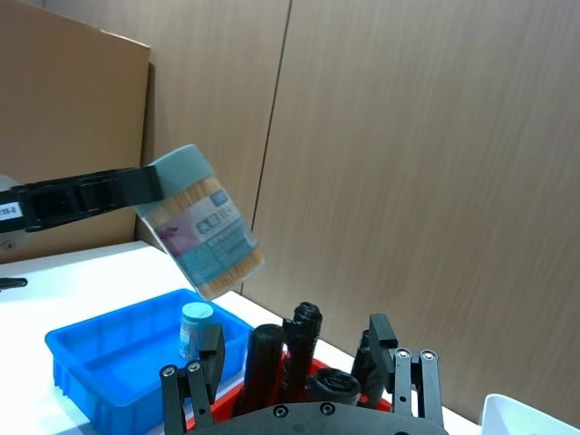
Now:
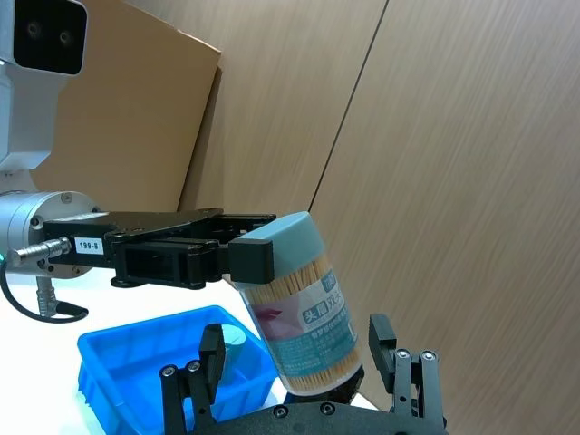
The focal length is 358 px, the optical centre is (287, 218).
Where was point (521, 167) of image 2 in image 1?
[437, 106]
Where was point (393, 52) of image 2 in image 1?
[309, 19]
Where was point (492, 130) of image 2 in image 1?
[407, 77]
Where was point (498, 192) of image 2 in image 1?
[422, 133]
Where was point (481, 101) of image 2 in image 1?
[394, 51]
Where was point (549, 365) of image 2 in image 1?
[489, 279]
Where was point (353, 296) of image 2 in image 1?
[314, 257]
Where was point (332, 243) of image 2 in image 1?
[286, 211]
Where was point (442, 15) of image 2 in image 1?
out of view
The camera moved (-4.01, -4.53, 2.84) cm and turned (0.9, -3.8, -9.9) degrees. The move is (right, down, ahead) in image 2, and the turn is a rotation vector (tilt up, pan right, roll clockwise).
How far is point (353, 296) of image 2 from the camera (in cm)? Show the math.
Match in image 1: (314, 257)
Lens distortion: small
Corrected for the turn = (314, 257) rotated by (-0.9, 3.8, 9.9) degrees = (330, 269)
Parallax in y = 269 - 296 = -27 px
Pixels from centre = 269 - 218 = 51 px
Depth = (focal length * move down - pixels from centre * move ahead) / parallax = (358 * (-4.53) - 51 * 2.84) / (-27) = (-1621.74 - 144.84) / (-27) = -1766.58 / (-27) = 65.4 cm
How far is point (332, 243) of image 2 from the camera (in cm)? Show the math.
Match in image 1: (286, 211)
Lens distortion: small
Corrected for the turn = (286, 211) rotated by (-0.9, 3.8, 9.9) degrees = (310, 219)
Parallax in y = 219 - 243 = -24 px
Pixels from centre = 219 - 218 = 1 px
Depth = (focal length * move down - pixels from centre * move ahead) / parallax = (358 * (-4.53) - 1 * 2.84) / (-24) = (-1621.74 - 2.84) / (-24) = -1624.58 / (-24) = 67.7 cm
